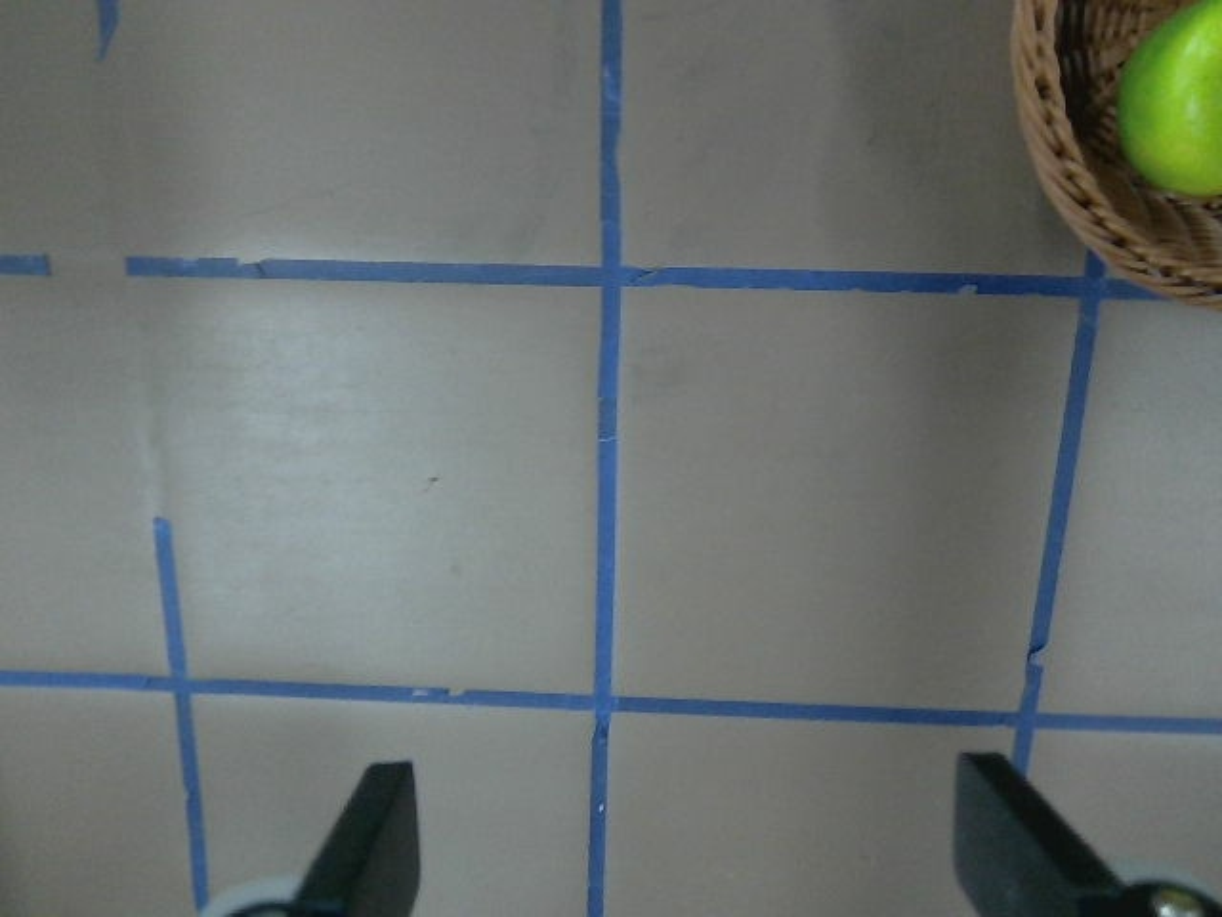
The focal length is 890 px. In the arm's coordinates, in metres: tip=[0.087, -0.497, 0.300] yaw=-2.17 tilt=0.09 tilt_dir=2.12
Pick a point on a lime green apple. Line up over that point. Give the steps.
Lime green apple: pixel (1169, 106)
Where the gripper would land: (661, 453)
Offset right in the image ≈ 0.202 m
Offset up in the image ≈ 0.153 m
Image right, in the arm's axes = (cos(yaw), sin(yaw)) = (cos(-2.17), sin(-2.17)) = (-0.564, -0.826)
Image up, in the arm's axes = (-sin(yaw), cos(yaw)) = (0.826, -0.564)
Move = offset right × image right + offset up × image up = 0.202 × (-0.564, -0.826) + 0.153 × (0.826, -0.564) = (0.012, -0.253) m
Target = tip + move = (0.087, -0.497) + (0.012, -0.253) = (0.099, -0.750) m
Distance to move = √(0.012² + (-0.253)²) = 0.253 m
Lined up already (within 0.02 m)? 0.253 ≥ 0.02, so no
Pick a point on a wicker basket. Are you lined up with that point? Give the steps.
Wicker basket: pixel (1156, 237)
Where the gripper would land: (661, 453)
Offset right in the image ≈ 0.211 m
Offset up in the image ≈ 0.103 m
Image right, in the arm's axes = (cos(yaw), sin(yaw)) = (cos(-2.17), sin(-2.17)) = (-0.564, -0.826)
Image up, in the arm's axes = (-sin(yaw), cos(yaw)) = (0.826, -0.564)
Move = offset right × image right + offset up × image up = 0.211 × (-0.564, -0.826) + 0.103 × (0.826, -0.564) = (-0.034, -0.232) m
Target = tip + move = (0.087, -0.497) + (-0.034, -0.232) = (0.053, -0.729) m
Distance to move = √((-0.034)² + (-0.232)²) = 0.234 m
Lined up (within 0.02 m)? 0.234 ≥ 0.02, so no
